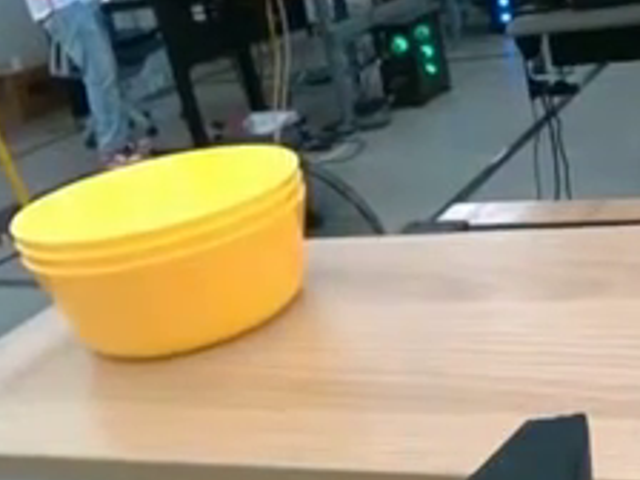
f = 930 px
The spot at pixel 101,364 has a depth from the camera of 0.416m.
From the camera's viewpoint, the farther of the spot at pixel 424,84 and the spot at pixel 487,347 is the spot at pixel 424,84.
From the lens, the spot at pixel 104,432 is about 0.360m away.
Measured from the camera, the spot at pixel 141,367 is 0.406m away.
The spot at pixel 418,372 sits 0.341m from the camera.
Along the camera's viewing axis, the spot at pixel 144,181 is 0.454m out.
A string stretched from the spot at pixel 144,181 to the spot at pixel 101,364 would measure 0.088m.
